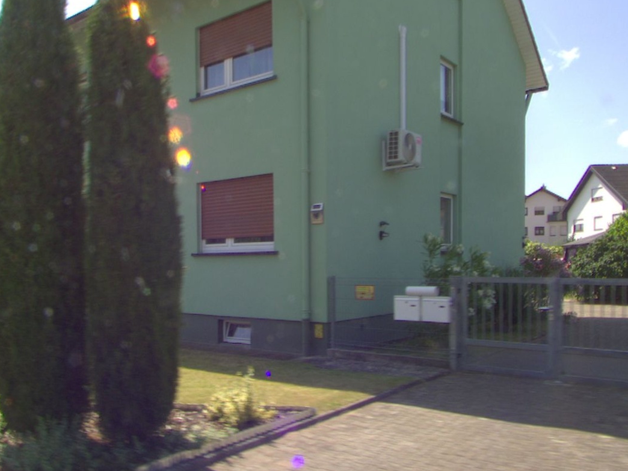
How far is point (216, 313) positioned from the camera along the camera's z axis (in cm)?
1037

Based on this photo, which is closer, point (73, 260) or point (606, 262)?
point (73, 260)

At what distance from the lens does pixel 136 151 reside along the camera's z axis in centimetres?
403

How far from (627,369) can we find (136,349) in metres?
5.55

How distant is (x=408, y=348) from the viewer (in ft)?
32.9

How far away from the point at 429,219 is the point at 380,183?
211 cm

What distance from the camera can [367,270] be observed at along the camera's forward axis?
1008 centimetres

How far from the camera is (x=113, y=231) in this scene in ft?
12.7

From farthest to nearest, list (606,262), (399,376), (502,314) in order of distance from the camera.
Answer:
(606,262), (502,314), (399,376)

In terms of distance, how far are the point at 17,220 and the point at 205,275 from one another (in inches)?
261

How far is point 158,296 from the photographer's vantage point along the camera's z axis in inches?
159

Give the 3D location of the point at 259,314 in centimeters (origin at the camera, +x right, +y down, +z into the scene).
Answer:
(-91, 126, 979)

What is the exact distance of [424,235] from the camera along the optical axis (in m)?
12.0

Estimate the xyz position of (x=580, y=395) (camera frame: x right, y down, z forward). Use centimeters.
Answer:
(280, 165, 668)

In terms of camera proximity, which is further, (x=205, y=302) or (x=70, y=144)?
(x=205, y=302)

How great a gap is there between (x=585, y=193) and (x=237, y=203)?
6330cm

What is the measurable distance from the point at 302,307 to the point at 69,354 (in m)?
5.42

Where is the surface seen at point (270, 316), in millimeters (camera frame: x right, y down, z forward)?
(-731, 1280, 9685)

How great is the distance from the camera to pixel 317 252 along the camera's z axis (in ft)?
30.1

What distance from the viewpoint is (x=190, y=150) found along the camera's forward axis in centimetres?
1081

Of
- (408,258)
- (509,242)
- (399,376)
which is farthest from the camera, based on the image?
(509,242)

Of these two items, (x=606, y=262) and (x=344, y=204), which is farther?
(x=606, y=262)

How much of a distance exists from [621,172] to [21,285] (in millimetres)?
67752
